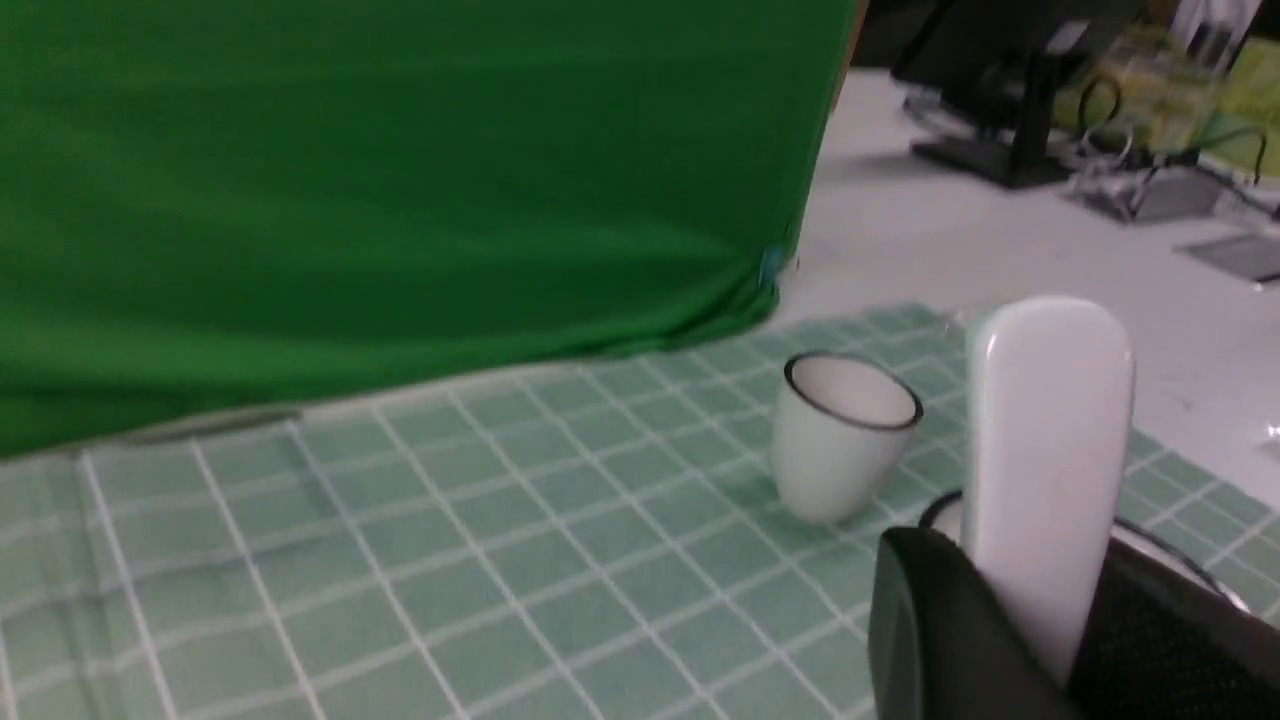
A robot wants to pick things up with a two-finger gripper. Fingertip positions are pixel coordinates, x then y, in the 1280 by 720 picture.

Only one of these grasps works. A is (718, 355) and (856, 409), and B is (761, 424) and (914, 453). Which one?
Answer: B

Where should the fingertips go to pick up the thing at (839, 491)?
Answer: [[760, 405], [911, 465]]

